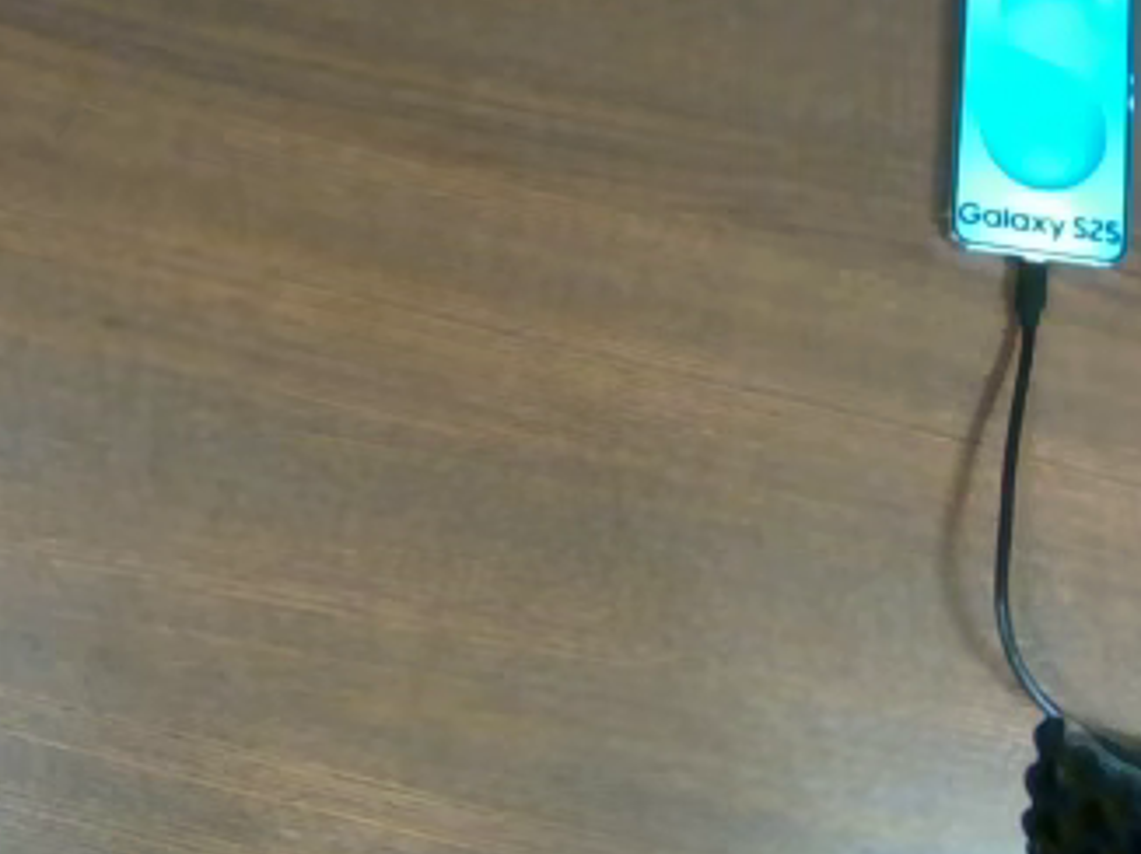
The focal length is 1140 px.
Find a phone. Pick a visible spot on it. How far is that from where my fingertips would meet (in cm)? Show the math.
Where the fingertips would meet: pixel (495, 798), depth ~ 9.5 cm
Phone: pixel (1044, 103), depth ~ 43.9 cm
Ahead = object depth - fingertip depth = 43.9 - 9.5 = 34.4 cm
Right of the fingertips ~ 21.0 cm
Down from the fingertips ~ -14.8 cm
Distance = sqrt(ahead**2 + right**2 + down**2) = sqrt(34.4**2 + 21.0**2 + (-14.8)**2) = 42.9 cm
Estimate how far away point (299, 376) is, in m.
0.402
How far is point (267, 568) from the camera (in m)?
0.391
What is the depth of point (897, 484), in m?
0.419
